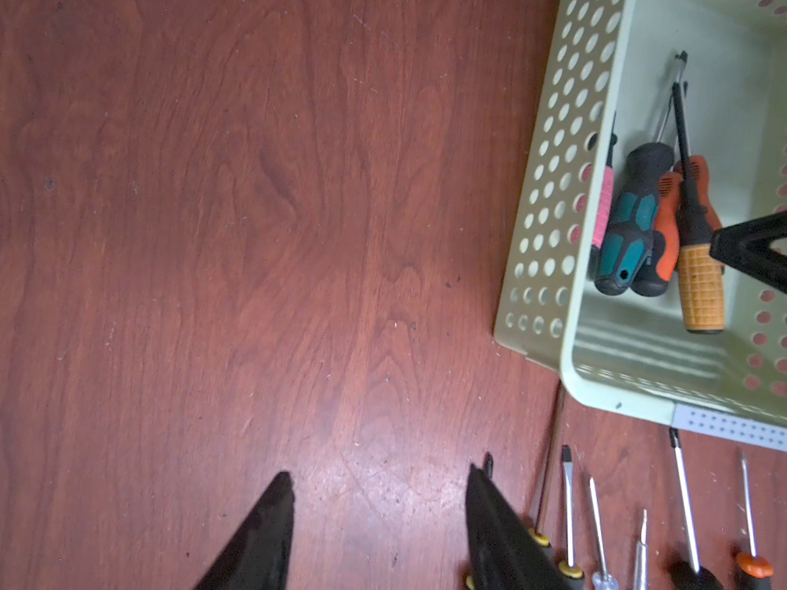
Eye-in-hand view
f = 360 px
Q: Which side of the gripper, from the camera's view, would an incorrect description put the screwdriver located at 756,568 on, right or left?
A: left
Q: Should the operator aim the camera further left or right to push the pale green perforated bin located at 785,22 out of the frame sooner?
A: left
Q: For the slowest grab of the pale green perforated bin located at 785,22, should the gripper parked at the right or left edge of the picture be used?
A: left
